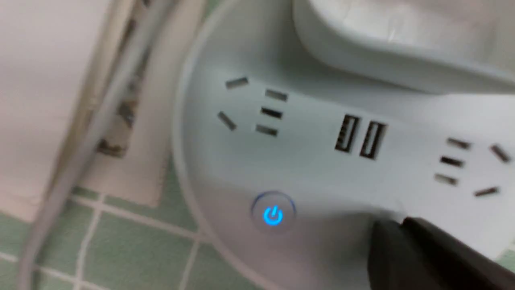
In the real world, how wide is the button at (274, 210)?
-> 1.6 centimetres
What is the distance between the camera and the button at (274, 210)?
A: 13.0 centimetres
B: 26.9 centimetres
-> A
